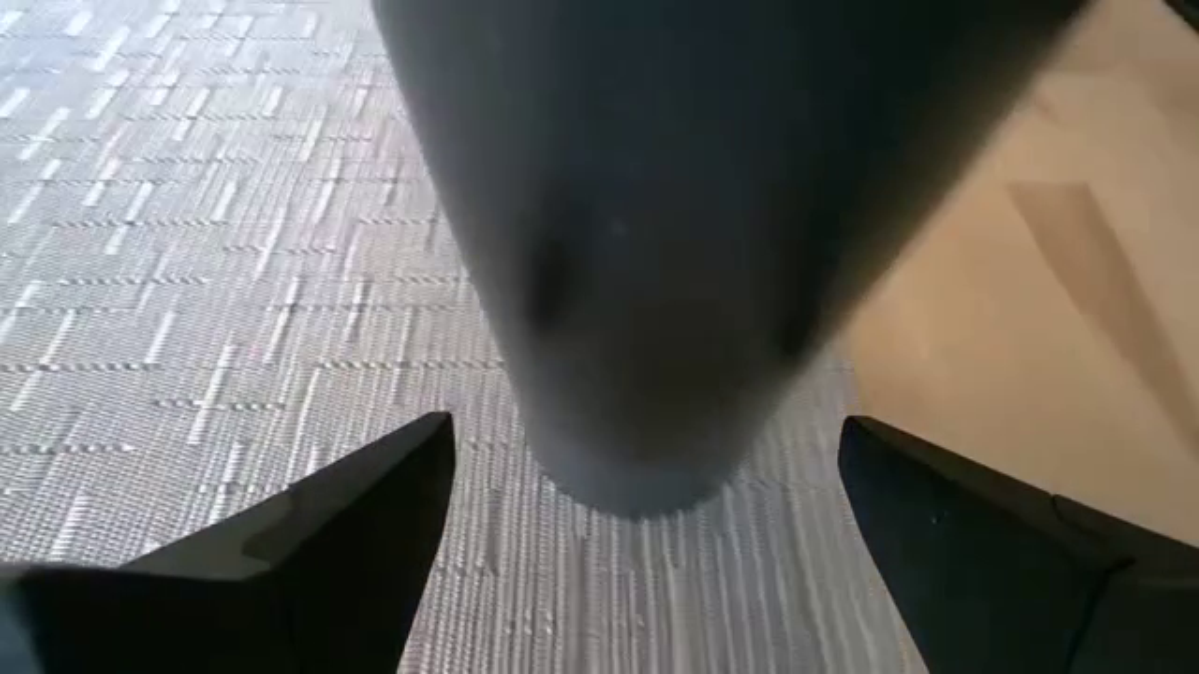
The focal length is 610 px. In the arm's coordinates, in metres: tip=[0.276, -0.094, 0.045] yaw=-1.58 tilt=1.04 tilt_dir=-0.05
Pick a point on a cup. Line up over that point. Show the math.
Cup: pixel (654, 244)
Going straight down, the gripper lands at: (660, 448)
Error right in the picture ≈ -0.008 m
Error up in the picture ≈ -0.004 m
Picture right, in the arm's axes = (cos(yaw), sin(yaw)) = (cos(-1.58), sin(-1.58)) = (-0.009, -1.000)
Picture up, in the arm's axes = (-sin(yaw), cos(yaw)) = (1.000, -0.009)
Move = error right × picture right + error up × picture up = -0.008 × (-0.009, -1.000) + (-0.004) × (1.000, -0.009) = (-0.004, 0.008) m
Target = tip + move = (0.276, -0.094) + (-0.004, 0.008) = (0.272, -0.086) m
Distance to move = √((-0.004)² + 0.008²) = 0.009 m
Lined up before the move (within 0.02 m)? 0.009 < 0.02, so yes
